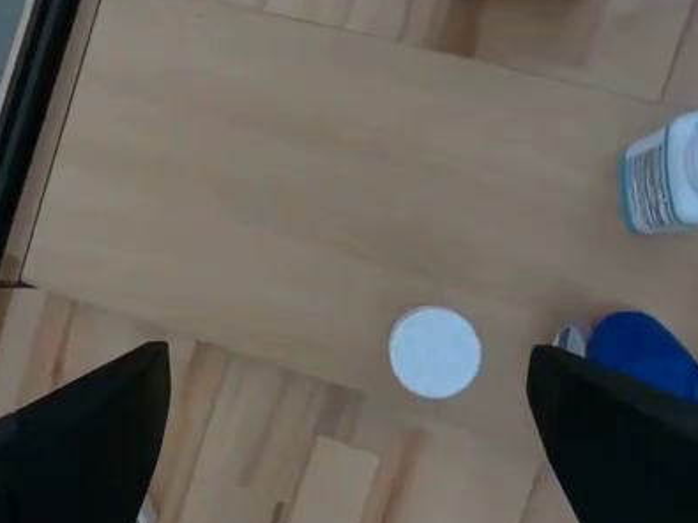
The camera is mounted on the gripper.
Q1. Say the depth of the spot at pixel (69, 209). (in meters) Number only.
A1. 0.339

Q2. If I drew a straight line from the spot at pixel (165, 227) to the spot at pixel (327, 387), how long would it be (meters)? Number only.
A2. 0.144

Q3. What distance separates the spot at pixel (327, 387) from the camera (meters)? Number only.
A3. 0.368

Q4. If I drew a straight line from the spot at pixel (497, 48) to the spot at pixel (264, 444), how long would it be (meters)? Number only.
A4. 0.294

